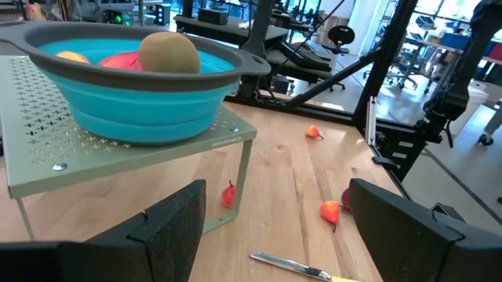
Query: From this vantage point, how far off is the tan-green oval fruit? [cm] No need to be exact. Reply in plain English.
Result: The camera sees the tan-green oval fruit at a depth of 22 centimetres.
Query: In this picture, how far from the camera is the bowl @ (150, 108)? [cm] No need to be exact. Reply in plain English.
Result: The bowl sits 20 centimetres from the camera.
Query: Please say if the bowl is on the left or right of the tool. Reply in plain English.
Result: Compared with the jaws, the bowl is off to the left.
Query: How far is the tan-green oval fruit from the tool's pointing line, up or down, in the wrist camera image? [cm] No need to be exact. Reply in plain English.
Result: The up/down move of the end effector in its own frame that lines it up with the tan-green oval fruit is 5 centimetres up.
